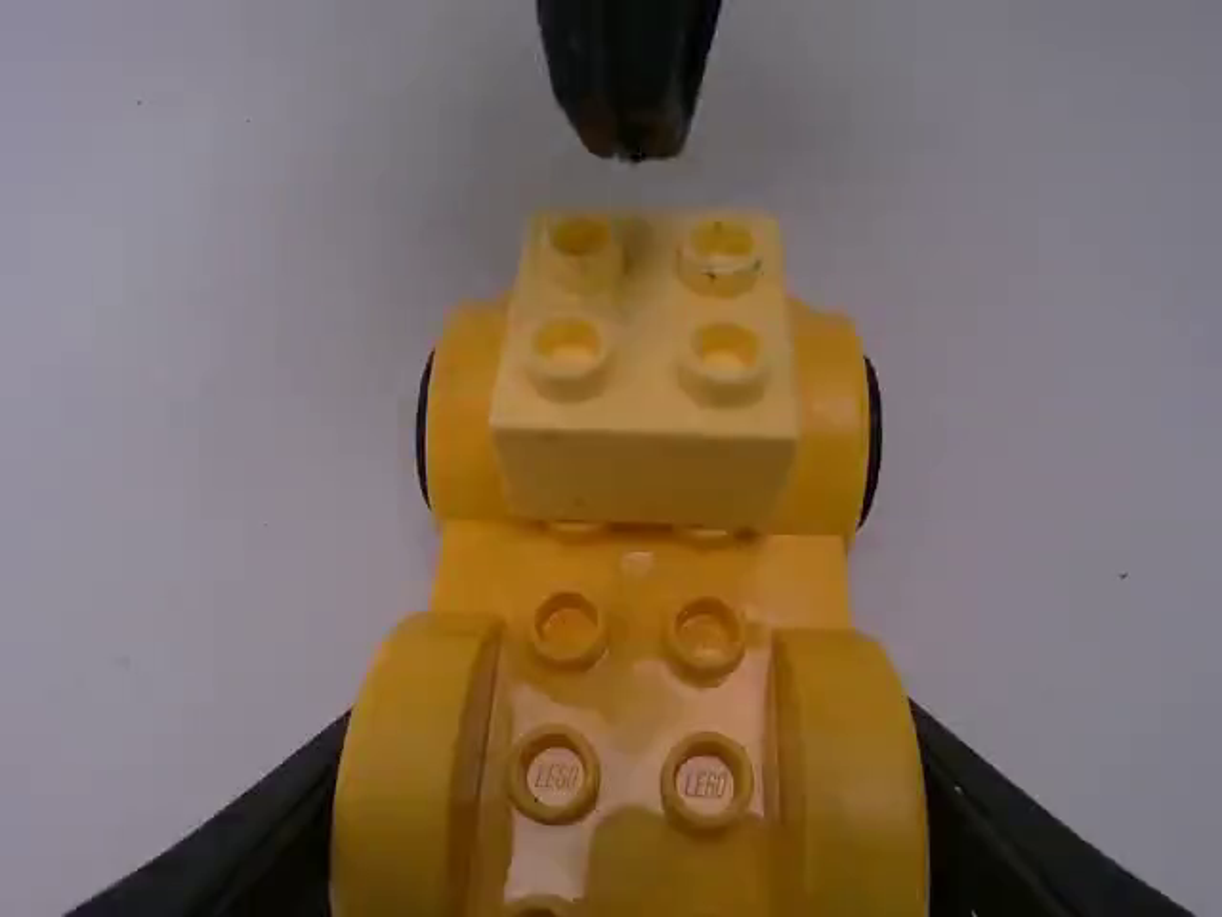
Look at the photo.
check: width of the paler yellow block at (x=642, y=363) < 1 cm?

no

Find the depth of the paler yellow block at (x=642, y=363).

84 mm.

